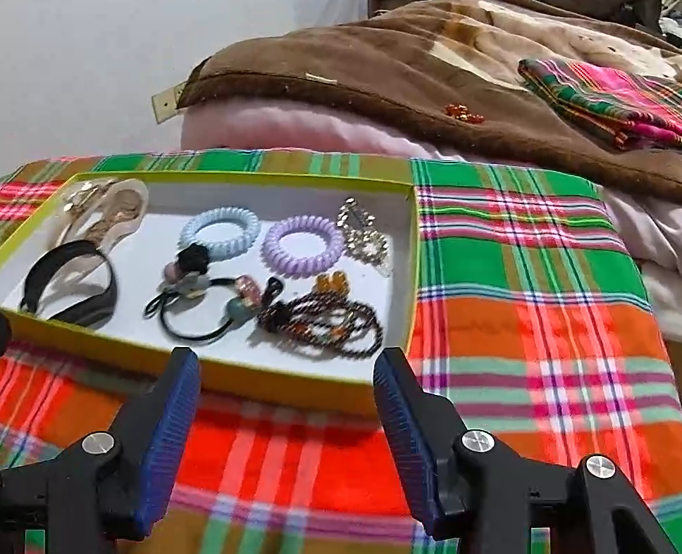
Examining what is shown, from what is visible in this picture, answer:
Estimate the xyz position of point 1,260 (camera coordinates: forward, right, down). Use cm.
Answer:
(24.1, -24.0, -0.8)

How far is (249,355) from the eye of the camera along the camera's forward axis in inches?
8.65

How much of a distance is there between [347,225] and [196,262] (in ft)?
0.332

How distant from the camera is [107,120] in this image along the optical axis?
0.997 metres

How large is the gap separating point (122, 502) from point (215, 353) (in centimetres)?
16.1

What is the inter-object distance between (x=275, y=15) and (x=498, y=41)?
1051 mm

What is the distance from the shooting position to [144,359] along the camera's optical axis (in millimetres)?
193

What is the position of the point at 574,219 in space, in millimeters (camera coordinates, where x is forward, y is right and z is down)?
(302, 183, -41)

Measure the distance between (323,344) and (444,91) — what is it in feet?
1.510

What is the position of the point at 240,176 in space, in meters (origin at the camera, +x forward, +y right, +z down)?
(0.294, -0.070, -0.071)

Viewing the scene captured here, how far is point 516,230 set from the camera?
0.958 feet

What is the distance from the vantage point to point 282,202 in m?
0.297

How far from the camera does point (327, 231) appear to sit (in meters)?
0.282

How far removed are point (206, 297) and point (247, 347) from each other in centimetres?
4.8

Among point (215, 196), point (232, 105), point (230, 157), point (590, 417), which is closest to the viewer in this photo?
point (590, 417)

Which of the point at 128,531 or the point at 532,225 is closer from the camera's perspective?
the point at 128,531

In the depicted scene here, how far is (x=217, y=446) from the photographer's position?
0.183 meters

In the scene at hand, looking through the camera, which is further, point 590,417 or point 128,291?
point 128,291

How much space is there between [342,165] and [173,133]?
3.533 ft

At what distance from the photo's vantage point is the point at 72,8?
759 millimetres

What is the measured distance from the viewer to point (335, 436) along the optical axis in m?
0.188

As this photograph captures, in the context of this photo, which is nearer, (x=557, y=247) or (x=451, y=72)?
(x=557, y=247)

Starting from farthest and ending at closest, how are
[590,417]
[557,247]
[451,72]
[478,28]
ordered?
[478,28] → [451,72] → [557,247] → [590,417]
